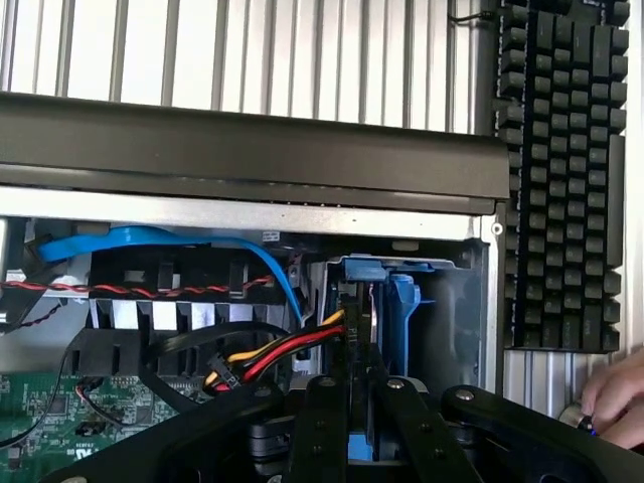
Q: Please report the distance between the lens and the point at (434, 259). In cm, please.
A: It's about 17.8 centimeters away.
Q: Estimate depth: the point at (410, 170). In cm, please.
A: Estimated at 16.2 centimeters.
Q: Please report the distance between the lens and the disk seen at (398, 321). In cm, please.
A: The disk seen at (398, 321) sits about 20.2 centimeters away.
